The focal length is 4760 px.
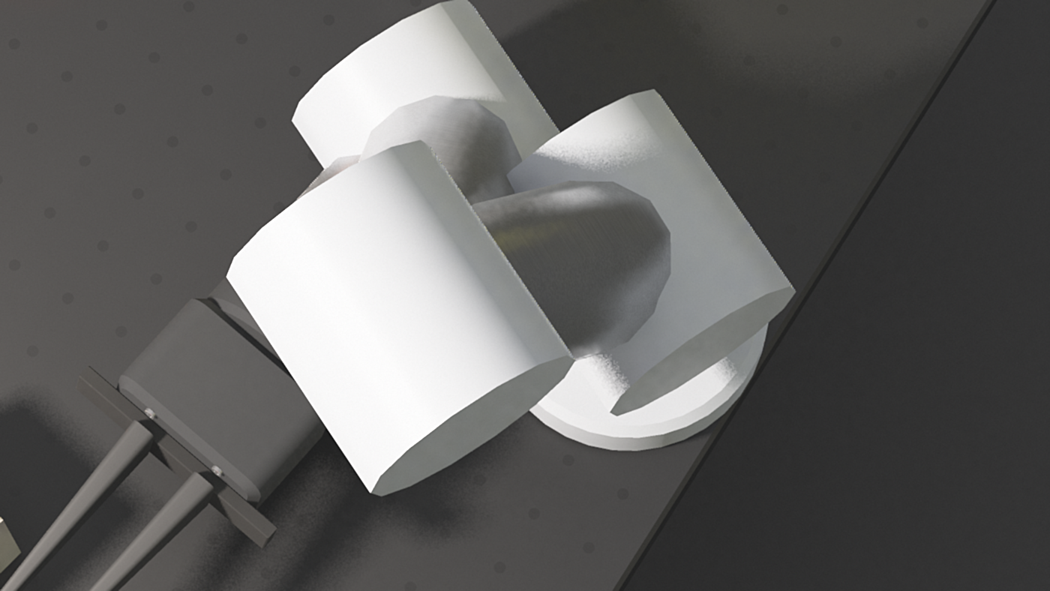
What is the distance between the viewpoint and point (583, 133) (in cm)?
180.4

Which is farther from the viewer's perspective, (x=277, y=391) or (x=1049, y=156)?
(x=1049, y=156)

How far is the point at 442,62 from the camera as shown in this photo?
1.86m

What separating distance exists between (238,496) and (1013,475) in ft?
3.03

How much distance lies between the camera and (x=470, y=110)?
6.048ft

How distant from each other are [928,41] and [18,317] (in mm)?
392

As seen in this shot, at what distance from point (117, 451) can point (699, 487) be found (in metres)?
0.88

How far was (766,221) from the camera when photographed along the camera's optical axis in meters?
1.95

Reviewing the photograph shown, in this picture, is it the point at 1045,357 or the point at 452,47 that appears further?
the point at 1045,357

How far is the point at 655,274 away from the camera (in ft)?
5.85

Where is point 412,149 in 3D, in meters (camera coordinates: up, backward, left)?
(0.051, -1.674, 0.039)

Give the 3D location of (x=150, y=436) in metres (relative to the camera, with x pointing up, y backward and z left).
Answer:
(-0.054, -1.828, 0.144)

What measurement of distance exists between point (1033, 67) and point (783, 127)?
787 millimetres

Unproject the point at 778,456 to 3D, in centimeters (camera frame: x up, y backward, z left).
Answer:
(-9.0, -267.4, -14.2)

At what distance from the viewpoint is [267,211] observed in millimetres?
1954

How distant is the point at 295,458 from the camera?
1.84 m

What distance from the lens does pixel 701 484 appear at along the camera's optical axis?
2.67 m

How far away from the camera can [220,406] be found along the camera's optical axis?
1828 mm

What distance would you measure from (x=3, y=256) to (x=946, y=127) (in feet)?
2.94

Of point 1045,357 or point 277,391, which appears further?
point 1045,357

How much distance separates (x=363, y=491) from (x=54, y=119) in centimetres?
20.2
